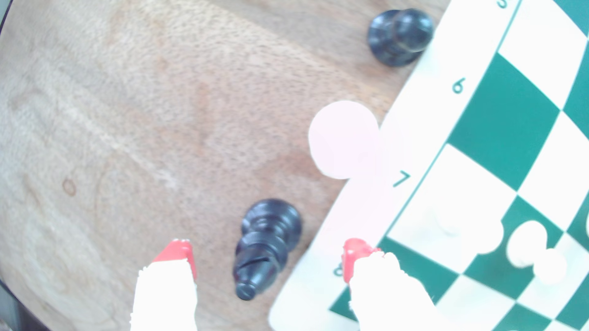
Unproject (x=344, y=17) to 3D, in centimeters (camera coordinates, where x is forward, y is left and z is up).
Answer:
(10.6, -1.0, 4.7)

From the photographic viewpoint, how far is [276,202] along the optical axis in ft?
0.40

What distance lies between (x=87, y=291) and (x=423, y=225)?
15.3cm

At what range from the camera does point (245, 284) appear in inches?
3.56

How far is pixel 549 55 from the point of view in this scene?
0.10 m

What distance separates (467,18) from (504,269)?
9.5 centimetres

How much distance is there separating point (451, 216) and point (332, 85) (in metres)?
0.06

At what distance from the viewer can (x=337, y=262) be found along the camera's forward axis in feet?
0.42

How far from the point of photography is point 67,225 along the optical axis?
133mm

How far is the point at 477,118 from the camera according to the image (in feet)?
0.37

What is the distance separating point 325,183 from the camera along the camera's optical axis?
12.1 centimetres

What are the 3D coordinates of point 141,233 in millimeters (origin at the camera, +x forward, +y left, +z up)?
(131, 64, -23)

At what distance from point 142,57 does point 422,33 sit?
0.09 meters

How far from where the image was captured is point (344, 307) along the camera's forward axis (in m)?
0.13

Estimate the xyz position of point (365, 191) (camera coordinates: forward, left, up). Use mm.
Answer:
(120, -18, -6)

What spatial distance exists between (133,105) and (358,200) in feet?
0.27

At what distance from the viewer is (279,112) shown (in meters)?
0.12

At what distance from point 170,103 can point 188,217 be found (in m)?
0.04
